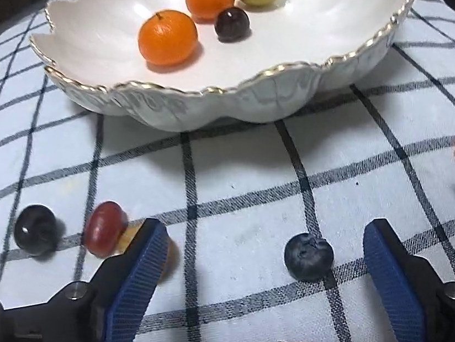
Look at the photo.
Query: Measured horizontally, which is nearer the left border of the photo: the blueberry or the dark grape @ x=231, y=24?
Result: the dark grape
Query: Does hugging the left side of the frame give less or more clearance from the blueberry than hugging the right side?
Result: more
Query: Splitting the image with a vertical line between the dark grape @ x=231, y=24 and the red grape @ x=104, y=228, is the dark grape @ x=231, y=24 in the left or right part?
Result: right
